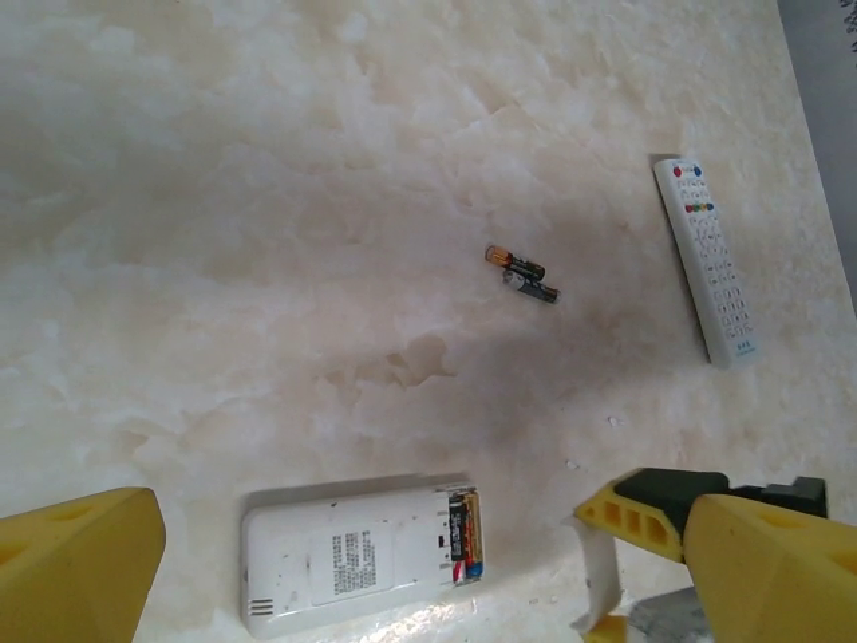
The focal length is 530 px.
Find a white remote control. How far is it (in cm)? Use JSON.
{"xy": [710, 267], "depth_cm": 42.8}
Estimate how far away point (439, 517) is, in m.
0.270
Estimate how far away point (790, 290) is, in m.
0.534
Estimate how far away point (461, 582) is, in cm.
27.3
